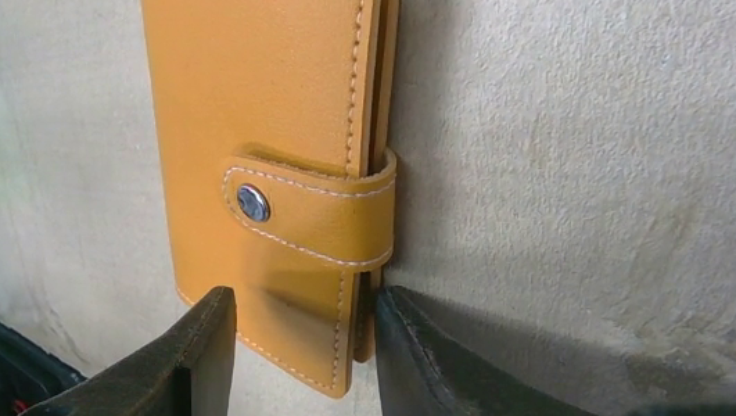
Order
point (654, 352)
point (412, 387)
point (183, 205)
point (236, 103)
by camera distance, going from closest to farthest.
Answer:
point (412, 387) → point (654, 352) → point (236, 103) → point (183, 205)

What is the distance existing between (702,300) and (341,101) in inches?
2.84

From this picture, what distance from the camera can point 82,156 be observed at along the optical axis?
0.23 m

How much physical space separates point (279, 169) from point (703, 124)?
0.08m

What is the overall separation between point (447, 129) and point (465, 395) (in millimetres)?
61

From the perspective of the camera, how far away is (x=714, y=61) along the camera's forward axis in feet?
0.31

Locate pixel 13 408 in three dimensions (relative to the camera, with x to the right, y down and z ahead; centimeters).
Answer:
(-25.1, 14.1, 39.5)

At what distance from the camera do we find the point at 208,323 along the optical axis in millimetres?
111

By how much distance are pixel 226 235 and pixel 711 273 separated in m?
0.11

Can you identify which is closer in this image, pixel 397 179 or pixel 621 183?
pixel 621 183

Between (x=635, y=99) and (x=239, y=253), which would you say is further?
(x=239, y=253)

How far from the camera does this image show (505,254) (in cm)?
12.7

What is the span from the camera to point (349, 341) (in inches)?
5.65

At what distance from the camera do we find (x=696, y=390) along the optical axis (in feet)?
0.37

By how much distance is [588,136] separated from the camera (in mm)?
109

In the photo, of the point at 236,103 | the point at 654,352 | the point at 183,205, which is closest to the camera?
the point at 654,352

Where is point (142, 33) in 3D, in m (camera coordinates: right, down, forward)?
(-0.069, -0.053, 0.180)

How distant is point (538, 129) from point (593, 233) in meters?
0.02

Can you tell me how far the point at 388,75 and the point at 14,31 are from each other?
0.19m

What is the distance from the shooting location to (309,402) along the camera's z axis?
191mm

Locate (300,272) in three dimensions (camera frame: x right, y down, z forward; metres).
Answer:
(-0.016, 0.015, 0.141)

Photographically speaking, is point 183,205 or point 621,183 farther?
point 183,205

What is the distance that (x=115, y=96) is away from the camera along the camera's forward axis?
202 millimetres
